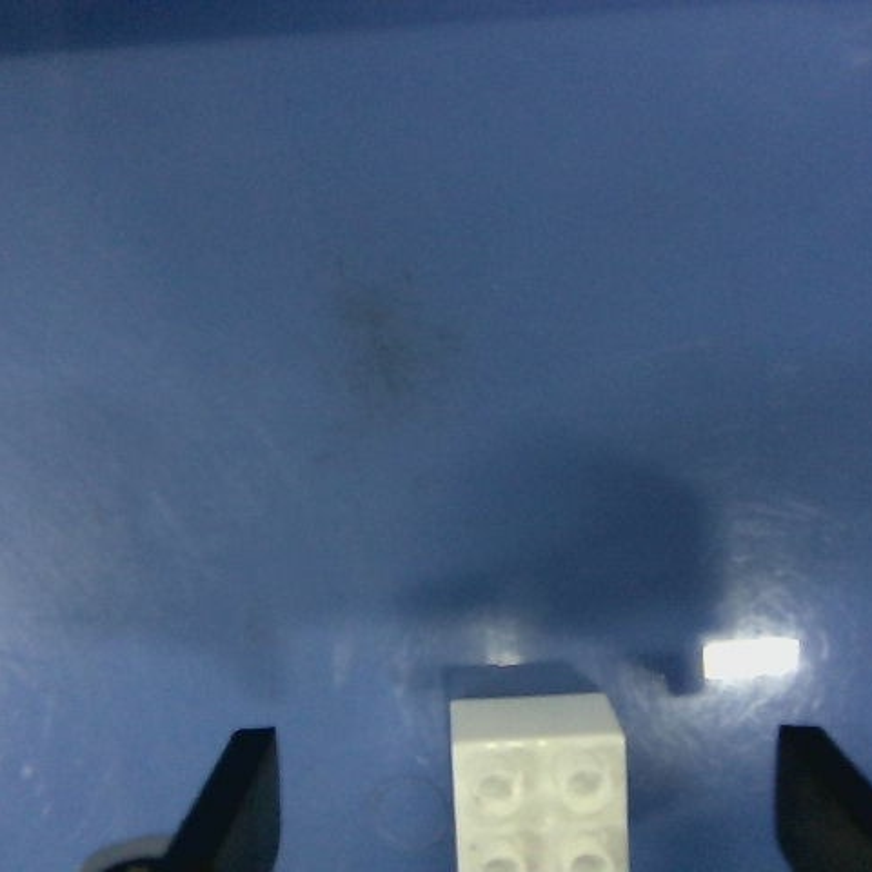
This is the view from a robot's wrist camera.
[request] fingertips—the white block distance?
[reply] 0.5 cm.
